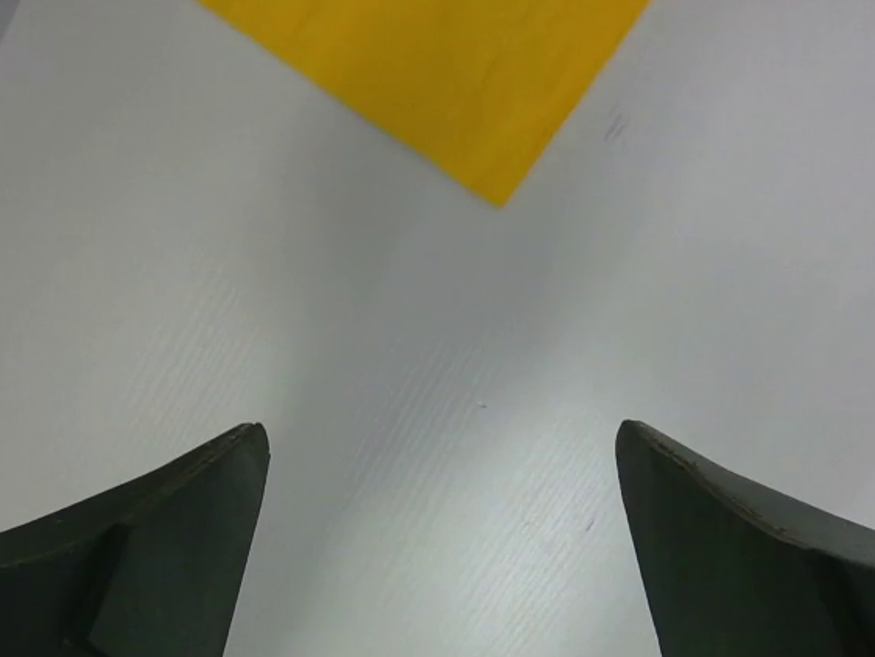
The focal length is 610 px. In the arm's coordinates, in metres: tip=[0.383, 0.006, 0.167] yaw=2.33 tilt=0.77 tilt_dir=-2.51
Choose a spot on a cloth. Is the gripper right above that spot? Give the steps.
Cloth: at (444, 64)
Going straight down, the gripper lands at: (408, 367)
Error right in the picture: about 0.017 m
Error up in the picture: about 0.140 m
Picture right, in the arm's axes = (cos(yaw), sin(yaw)) = (cos(2.33), sin(2.33)) = (-0.688, 0.725)
Picture up, in the arm's axes = (-sin(yaw), cos(yaw)) = (-0.725, -0.688)
Move = error right * picture right + error up * picture up = 0.017 * (-0.688, 0.725) + 0.140 * (-0.725, -0.688) = (-0.113, -0.084) m
Goal = tip + move = (0.383, 0.006) + (-0.113, -0.084) = (0.270, -0.078) m
Distance to move = sqrt((-0.113)^2 + (-0.084)^2) = 0.141 m
Lined up (within 0.02 m)? 0.141 >= 0.02, so no
